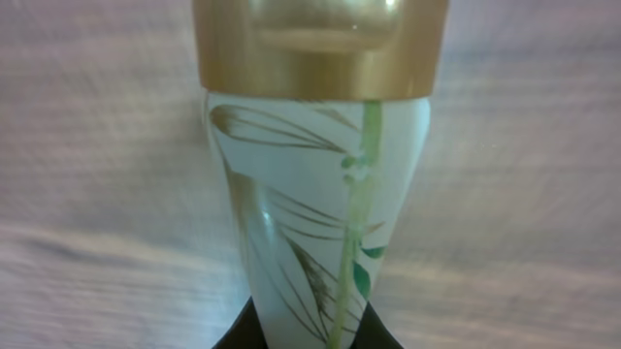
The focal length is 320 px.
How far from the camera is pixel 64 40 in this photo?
0.130 metres

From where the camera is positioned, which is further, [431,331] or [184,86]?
[431,331]

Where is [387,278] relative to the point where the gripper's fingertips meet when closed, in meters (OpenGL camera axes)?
(0.039, -0.016, -0.058)

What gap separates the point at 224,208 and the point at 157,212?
3.1cm

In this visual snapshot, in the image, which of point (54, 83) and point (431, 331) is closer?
point (54, 83)

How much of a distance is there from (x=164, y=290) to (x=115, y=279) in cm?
2.4

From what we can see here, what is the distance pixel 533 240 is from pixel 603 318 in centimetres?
5.9

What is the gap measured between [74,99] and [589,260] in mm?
250

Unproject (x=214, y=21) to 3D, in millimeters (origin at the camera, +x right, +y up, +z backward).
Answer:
(-40, 65, -134)

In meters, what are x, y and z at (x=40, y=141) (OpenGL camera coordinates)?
(-0.118, 0.014, -0.137)

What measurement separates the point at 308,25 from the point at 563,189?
0.456 feet

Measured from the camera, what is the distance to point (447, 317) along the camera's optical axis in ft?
0.515

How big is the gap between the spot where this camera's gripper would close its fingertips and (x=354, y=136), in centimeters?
7.2

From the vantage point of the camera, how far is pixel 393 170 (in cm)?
14.0

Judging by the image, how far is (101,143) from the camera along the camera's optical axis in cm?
13.8

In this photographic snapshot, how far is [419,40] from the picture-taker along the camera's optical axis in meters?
0.132

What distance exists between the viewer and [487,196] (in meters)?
0.145

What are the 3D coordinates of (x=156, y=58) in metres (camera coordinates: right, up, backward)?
(-0.064, 0.048, -0.132)

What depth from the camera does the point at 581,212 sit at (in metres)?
0.148

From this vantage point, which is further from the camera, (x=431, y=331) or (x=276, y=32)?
(x=431, y=331)

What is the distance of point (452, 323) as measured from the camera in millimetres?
158

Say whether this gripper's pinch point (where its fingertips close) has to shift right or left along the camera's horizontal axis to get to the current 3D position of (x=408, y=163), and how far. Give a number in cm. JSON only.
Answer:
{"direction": "right", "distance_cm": 4.5}

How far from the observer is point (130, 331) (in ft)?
0.509

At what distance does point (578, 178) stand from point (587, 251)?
3.8cm

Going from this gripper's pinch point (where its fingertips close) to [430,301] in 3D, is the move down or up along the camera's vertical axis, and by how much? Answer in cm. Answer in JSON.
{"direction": "down", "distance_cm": 2.9}
